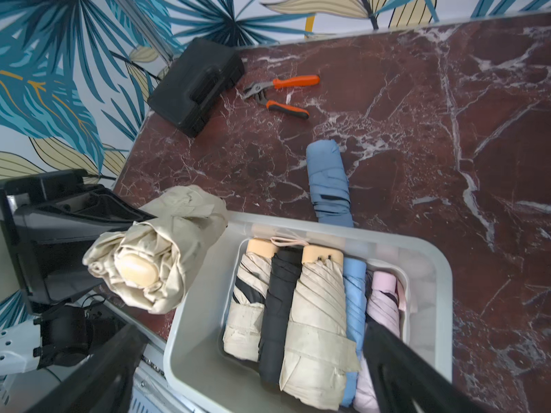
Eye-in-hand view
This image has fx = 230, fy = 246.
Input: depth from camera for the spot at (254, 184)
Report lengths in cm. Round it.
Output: about 50 centimeters
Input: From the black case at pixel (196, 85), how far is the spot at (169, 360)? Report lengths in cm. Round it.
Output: about 55 centimeters
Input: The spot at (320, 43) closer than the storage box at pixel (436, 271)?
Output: no
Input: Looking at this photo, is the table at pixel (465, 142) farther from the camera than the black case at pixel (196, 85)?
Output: no
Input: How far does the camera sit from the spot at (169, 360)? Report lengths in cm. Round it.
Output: about 28 centimeters
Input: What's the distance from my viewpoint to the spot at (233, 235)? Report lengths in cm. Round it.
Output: about 38 centimeters
